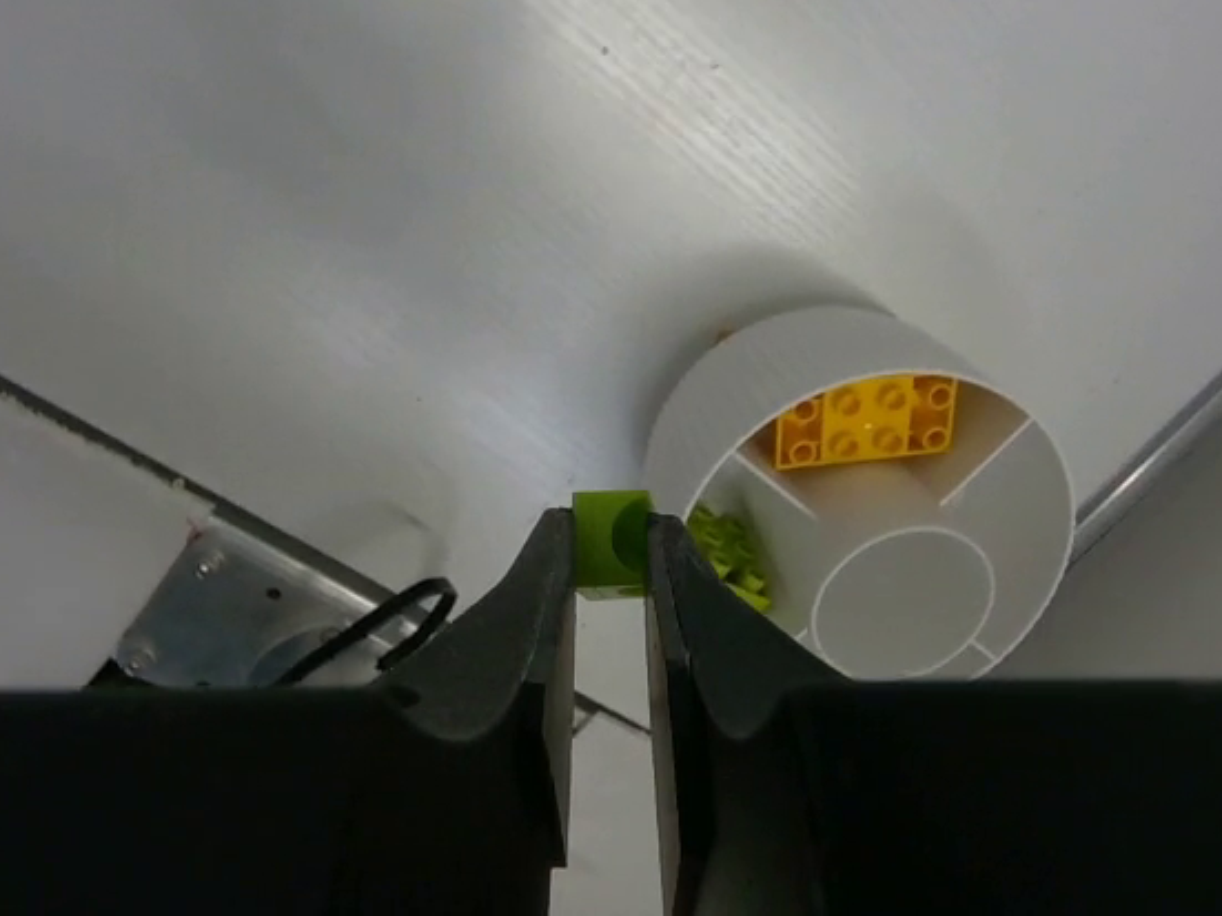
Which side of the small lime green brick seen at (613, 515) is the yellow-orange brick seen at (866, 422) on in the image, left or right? Right.
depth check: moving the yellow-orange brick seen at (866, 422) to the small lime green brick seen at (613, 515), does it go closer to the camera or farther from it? Closer.
